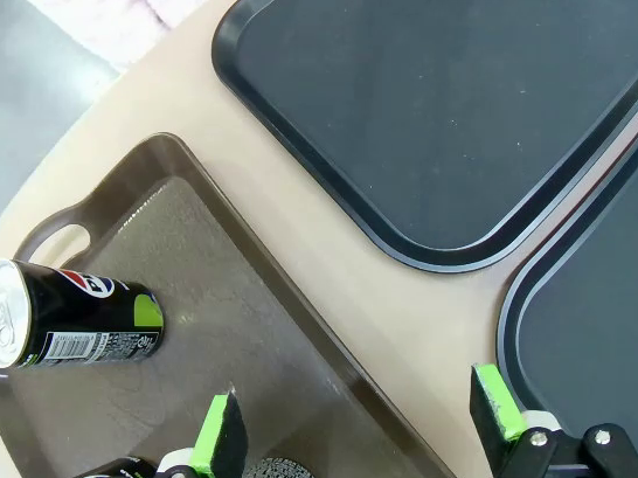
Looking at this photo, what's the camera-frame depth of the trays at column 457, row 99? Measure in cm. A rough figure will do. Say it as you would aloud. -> twenty-six centimetres
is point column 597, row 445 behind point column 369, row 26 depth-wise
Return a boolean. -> false
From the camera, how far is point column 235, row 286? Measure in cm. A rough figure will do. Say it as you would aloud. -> twenty-five centimetres
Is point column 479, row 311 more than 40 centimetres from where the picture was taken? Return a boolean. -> false
